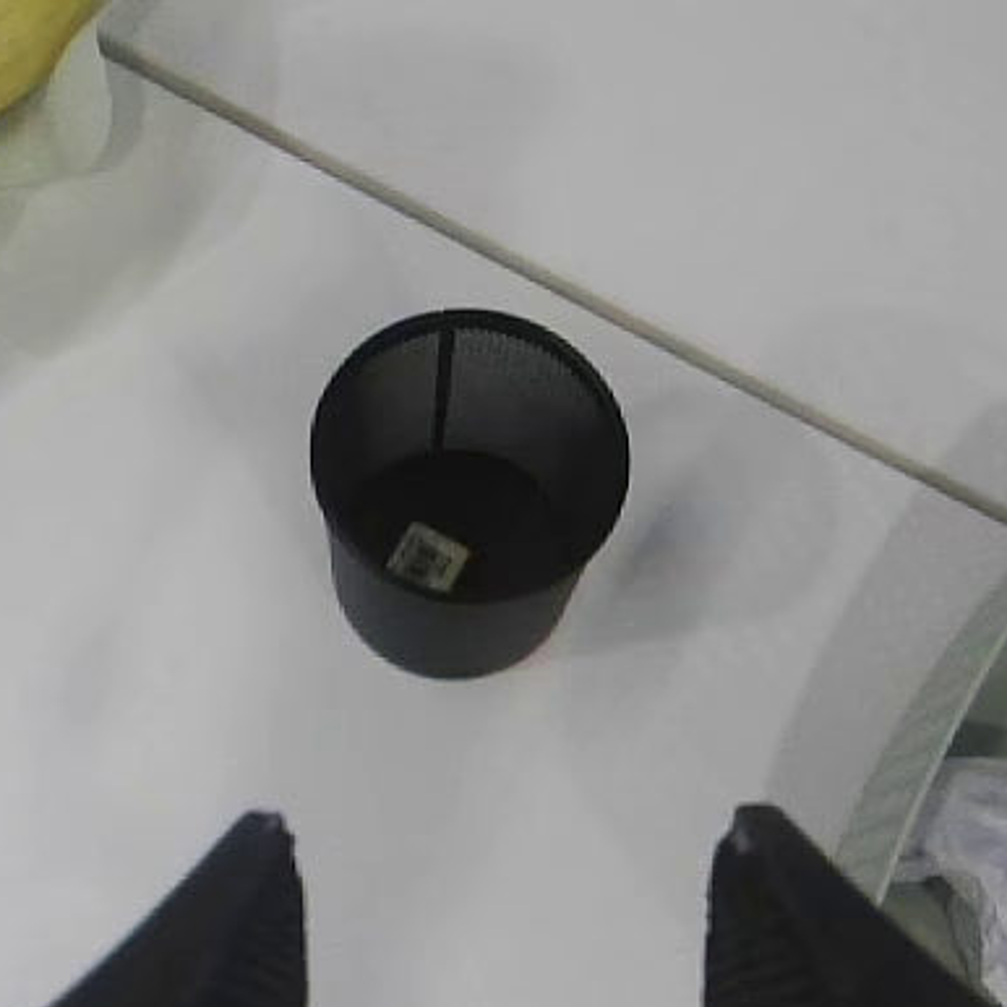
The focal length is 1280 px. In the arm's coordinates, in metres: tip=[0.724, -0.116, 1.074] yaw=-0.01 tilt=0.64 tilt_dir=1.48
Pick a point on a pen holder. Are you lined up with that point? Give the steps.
Pen holder: at (468, 489)
Where the gripper would land if lowered vertically: (427, 852)
Gap right in the image ≈ 0.013 m
Gap up in the image ≈ 0.118 m
Image right, in the arm's axes = (cos(yaw), sin(yaw)) = (cos(-0.01), sin(-0.01)) = (1.000, -0.010)
Image up, in the arm's axes = (-sin(yaw), cos(yaw)) = (0.010, 1.000)
Move = gap right * image right + gap up * image up = 0.013 * (1.000, -0.010) + 0.118 * (0.010, 1.000) = (0.014, 0.118) m
Target = tip + move = (0.724, -0.116) + (0.014, 0.118) = (0.738, 0.002) m
Length of the move = sqrt(0.014^2 + 0.118^2) = 0.119 m
Lined up (within 0.02 m)? 0.119 >= 0.02, so no
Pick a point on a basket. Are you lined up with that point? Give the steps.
Basket: at (930, 703)
Where the gripper would land if lowered vertically: (427, 852)
Gap right in the image ≈ 0.142 m
Gap up in the image ≈ 0.040 m
Image right, in the arm's axes = (cos(yaw), sin(yaw)) = (cos(-0.01), sin(-0.01)) = (1.000, -0.010)
Image up, in the arm's axes = (-sin(yaw), cos(yaw)) = (0.010, 1.000)
Move = gap right * image right + gap up * image up = 0.142 * (1.000, -0.010) + 0.040 * (0.010, 1.000) = (0.142, 0.039) m
Target = tip + move = (0.724, -0.116) + (0.142, 0.039) = (0.866, -0.077) m
Length of the move = sqrt(0.142^2 + 0.039^2) = 0.147 m
Lined up (within 0.02 m)? 0.147 >= 0.02, so no
